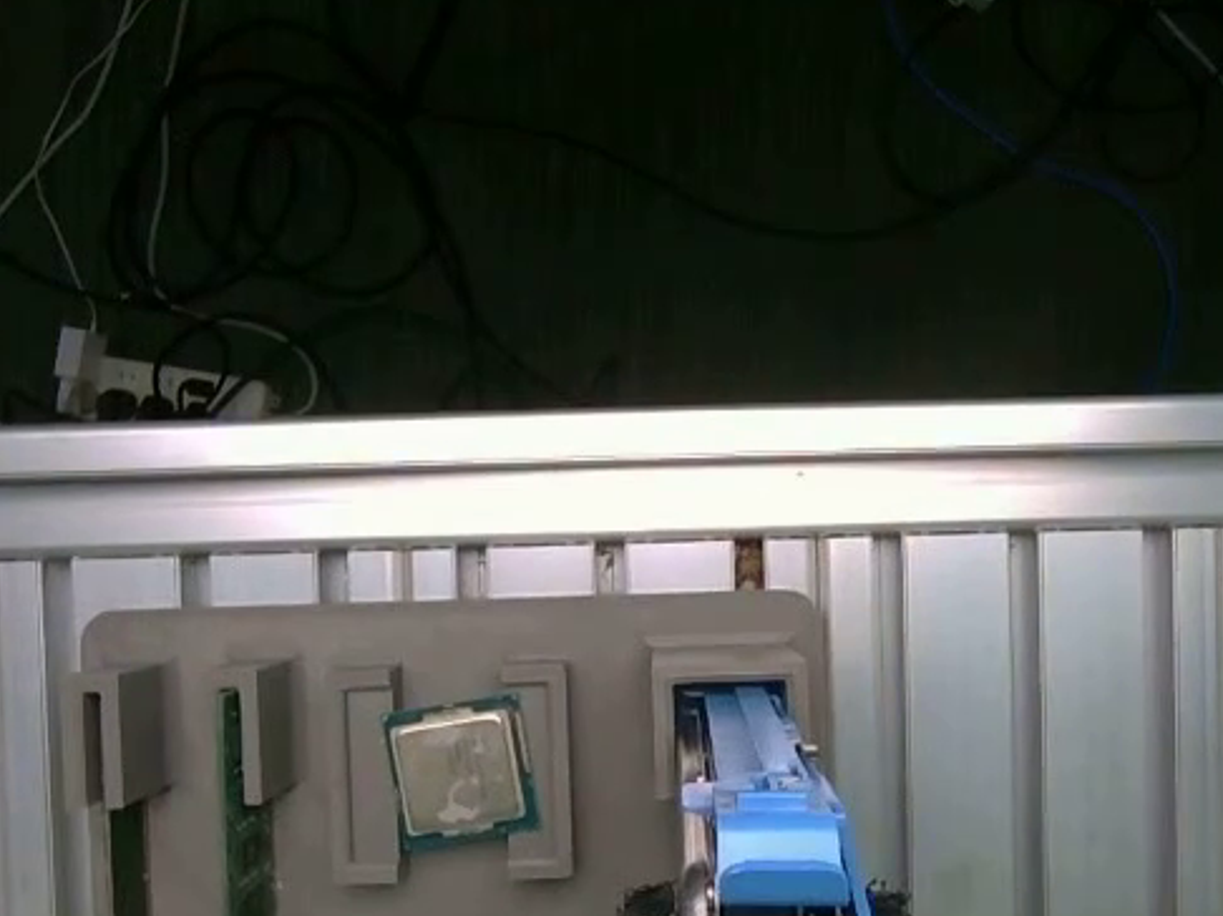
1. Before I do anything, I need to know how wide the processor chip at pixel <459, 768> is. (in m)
0.036 m
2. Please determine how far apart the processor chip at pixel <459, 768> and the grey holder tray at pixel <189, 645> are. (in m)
0.083 m
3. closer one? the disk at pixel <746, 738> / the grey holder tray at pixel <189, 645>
the disk
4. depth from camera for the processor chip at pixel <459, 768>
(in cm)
26.4 cm
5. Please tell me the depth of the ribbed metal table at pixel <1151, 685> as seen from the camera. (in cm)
29.0 cm
